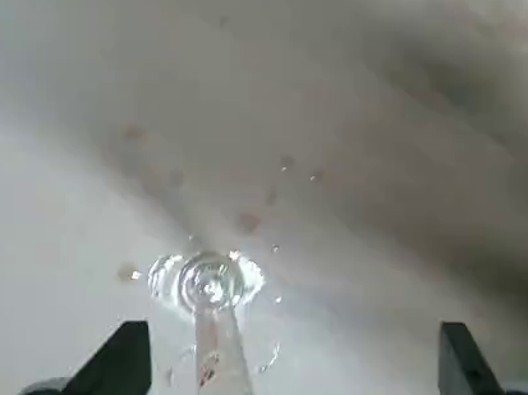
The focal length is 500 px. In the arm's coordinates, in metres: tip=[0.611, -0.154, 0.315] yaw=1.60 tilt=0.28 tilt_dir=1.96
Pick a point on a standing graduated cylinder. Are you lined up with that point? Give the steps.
Standing graduated cylinder: pixel (216, 368)
Going straight down, the gripper lands at: (232, 213)
Error right in the picture ≈ -0.021 m
Error up in the picture ≈ -0.065 m
Picture right, in the arm's axes = (cos(yaw), sin(yaw)) = (cos(1.60), sin(1.60)) = (-0.029, 1.000)
Picture up, in the arm's axes = (-sin(yaw), cos(yaw)) = (-1.000, -0.029)
Move = error right × picture right + error up × picture up = -0.021 × (-0.029, 1.000) + (-0.065) × (-1.000, -0.029) = (0.066, -0.019) m
New position = tip + move = (0.611, -0.154) + (0.066, -0.019) = (0.677, -0.173) m
Length of the move = √(0.066² + (-0.019)²) = 0.069 m
Lined up (within 0.02 m)? 0.069 ≥ 0.02, so no
